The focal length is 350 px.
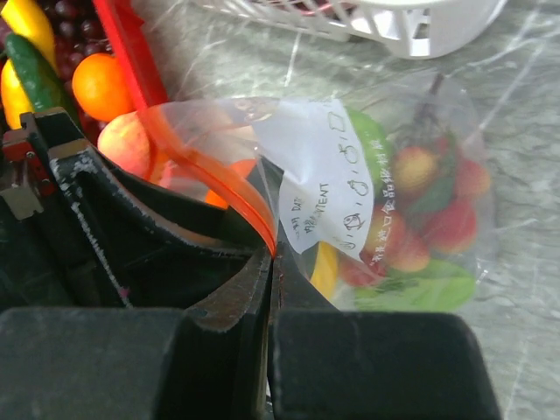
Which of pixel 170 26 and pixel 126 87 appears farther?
pixel 170 26

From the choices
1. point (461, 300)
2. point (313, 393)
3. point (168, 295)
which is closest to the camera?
point (313, 393)

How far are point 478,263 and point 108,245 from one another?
0.300 meters

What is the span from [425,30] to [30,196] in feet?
1.084

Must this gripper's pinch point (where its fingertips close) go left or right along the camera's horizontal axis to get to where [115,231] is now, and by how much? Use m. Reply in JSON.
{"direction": "left", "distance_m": 0.051}

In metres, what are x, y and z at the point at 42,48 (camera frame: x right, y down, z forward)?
(-0.269, -0.176, 0.374)

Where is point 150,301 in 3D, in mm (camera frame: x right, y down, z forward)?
(-54, 36, 134)

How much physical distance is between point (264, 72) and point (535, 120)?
0.259 m

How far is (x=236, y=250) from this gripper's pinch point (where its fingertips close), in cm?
1.6

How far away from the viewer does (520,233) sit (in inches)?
11.59

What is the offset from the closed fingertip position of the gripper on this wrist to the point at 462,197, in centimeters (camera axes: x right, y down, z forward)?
(15.3, -2.8, 13.7)

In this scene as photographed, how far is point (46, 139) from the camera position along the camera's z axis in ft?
0.459

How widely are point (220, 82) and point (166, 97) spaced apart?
72 millimetres

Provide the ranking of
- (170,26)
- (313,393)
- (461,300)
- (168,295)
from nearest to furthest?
(313,393), (168,295), (461,300), (170,26)

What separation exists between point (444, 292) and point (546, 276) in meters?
0.093

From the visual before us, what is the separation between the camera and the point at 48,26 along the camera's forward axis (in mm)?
383

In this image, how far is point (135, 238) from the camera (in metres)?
0.117

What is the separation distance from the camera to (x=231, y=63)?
38.2 centimetres

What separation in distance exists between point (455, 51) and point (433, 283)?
207mm

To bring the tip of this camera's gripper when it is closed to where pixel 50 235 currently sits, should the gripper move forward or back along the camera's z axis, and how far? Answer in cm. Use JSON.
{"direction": "back", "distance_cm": 4.2}

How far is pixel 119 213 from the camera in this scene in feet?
0.358

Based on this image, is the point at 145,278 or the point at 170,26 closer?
the point at 145,278

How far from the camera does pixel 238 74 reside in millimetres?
380

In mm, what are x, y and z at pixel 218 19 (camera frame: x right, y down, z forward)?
(-77, -213, 386)

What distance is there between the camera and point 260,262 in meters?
0.118

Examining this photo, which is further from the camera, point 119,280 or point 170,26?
point 170,26

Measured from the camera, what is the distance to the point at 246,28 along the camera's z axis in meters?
0.375
